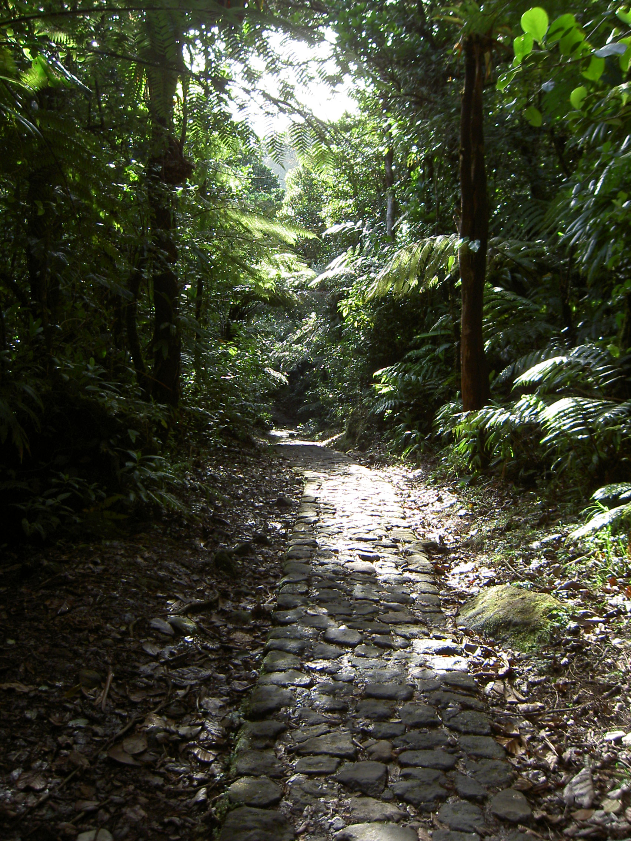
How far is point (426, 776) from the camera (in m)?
2.89
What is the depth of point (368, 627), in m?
4.43
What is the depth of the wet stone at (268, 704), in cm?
352.7
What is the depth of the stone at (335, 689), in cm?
364.3
